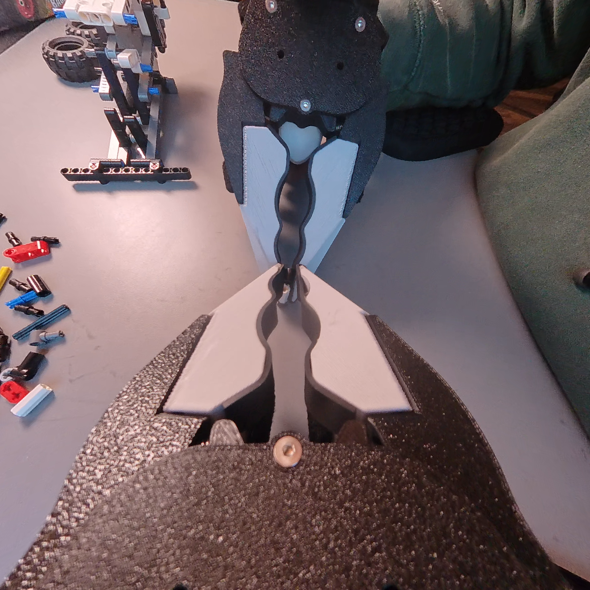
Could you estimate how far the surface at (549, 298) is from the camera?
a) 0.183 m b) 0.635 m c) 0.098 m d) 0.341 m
a
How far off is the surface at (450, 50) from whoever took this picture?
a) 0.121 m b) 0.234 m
b
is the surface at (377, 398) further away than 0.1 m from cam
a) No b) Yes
a
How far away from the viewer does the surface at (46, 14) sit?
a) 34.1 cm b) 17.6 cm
a
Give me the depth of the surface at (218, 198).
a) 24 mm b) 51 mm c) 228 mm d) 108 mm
c
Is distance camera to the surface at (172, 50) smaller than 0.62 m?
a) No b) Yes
b
